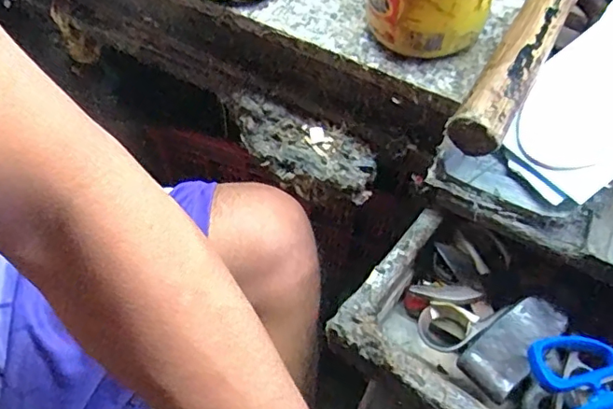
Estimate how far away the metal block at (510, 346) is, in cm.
41.1
